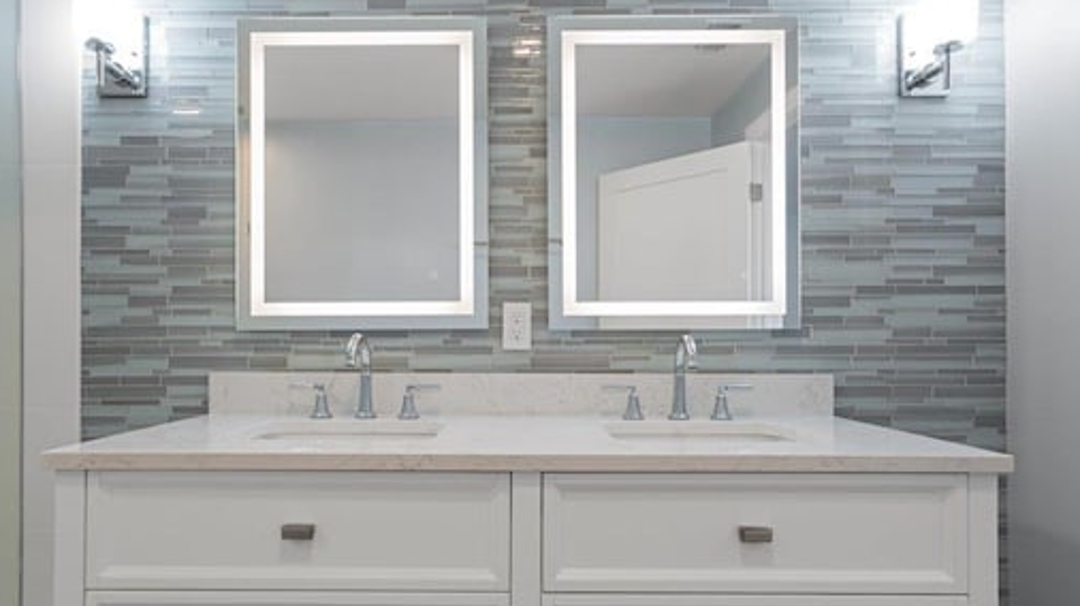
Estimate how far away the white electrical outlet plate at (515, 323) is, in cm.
169.8
